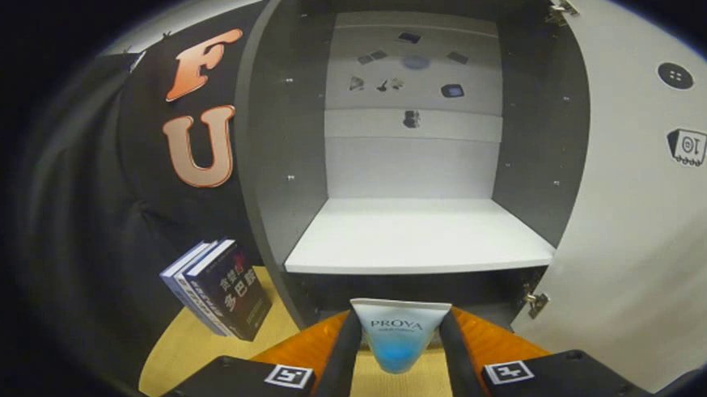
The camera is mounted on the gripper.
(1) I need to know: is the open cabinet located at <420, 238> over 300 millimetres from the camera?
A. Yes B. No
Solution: A
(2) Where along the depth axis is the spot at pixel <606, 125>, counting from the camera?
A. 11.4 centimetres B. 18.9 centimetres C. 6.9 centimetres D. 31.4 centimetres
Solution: B
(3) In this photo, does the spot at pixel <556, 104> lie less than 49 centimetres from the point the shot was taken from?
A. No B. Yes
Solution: B
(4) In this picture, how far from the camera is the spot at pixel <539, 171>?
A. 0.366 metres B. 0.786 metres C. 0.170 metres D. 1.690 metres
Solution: A
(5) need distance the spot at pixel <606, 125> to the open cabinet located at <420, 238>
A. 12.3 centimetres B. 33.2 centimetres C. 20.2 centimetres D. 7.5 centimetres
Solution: B
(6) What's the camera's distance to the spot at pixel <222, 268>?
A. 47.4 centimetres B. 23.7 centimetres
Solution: A
